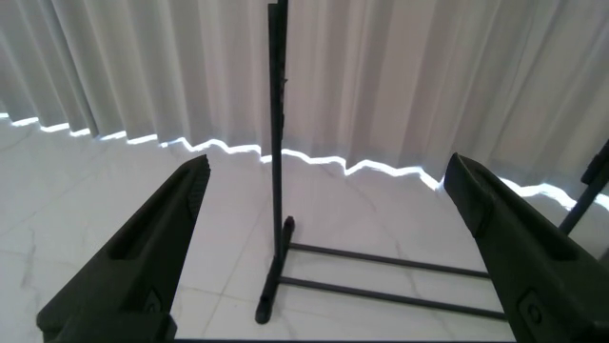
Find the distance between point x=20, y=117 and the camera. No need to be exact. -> 1.7 metres.
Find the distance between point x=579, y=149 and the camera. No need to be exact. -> 1.3 metres.
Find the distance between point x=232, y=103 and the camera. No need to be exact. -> 1.5 metres.
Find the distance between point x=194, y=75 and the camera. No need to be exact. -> 1.4 metres.
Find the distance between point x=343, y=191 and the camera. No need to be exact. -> 1.3 metres.
